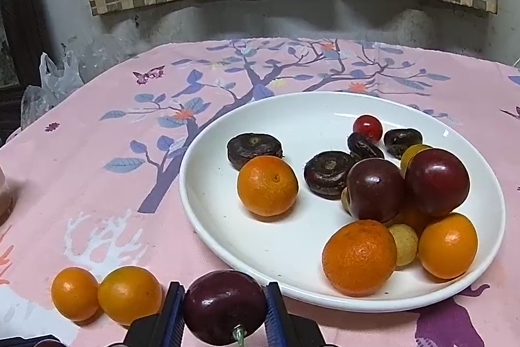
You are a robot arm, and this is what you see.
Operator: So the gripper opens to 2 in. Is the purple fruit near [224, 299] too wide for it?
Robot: Nope.
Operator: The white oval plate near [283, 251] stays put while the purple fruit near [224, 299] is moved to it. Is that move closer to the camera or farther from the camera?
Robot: farther
